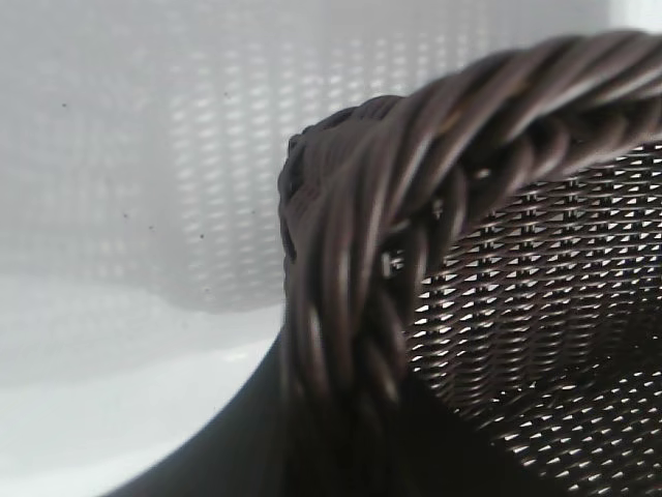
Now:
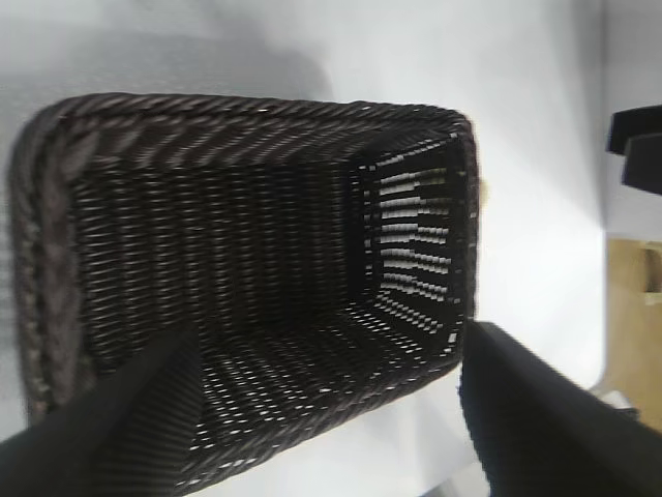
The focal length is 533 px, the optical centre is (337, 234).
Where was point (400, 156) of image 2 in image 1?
out of view
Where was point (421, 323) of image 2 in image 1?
out of view
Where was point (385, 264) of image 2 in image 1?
out of view
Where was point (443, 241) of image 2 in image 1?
out of view
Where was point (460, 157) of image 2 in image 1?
out of view
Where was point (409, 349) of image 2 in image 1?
out of view
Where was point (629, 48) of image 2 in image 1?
out of view
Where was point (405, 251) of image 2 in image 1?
out of view
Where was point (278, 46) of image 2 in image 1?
out of view
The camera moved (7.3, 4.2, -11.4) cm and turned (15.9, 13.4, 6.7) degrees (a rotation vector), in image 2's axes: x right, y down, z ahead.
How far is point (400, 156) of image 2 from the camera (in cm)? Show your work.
Match in image 1: out of view, so can't triangulate
Estimated depth ≈ 38.5 cm
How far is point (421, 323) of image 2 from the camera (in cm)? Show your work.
Match in image 1: out of view, so can't triangulate
Estimated depth ≈ 38.8 cm
